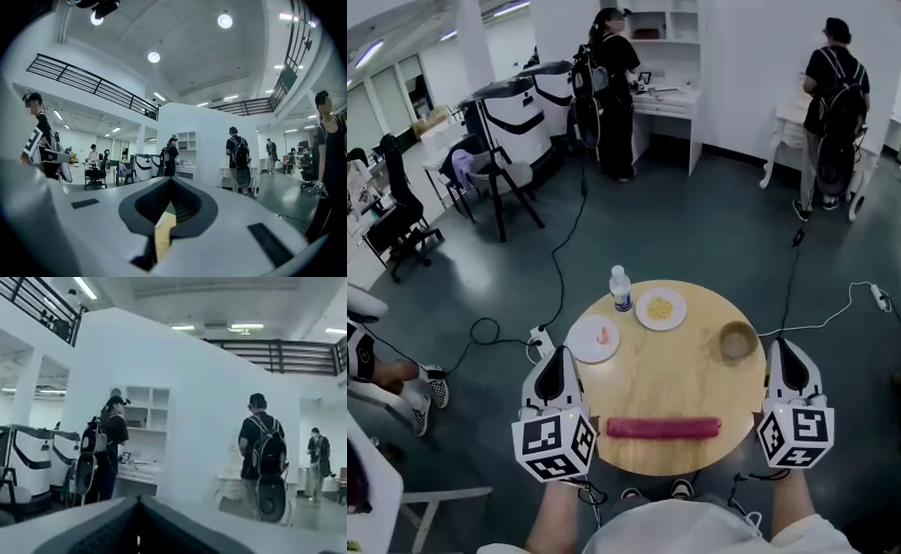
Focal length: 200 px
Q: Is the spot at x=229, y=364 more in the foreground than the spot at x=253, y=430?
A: No.
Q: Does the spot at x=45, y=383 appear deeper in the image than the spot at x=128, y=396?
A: Yes.
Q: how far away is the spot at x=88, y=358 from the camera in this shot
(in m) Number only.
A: 3.21
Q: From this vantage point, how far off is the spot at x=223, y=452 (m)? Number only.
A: 2.81
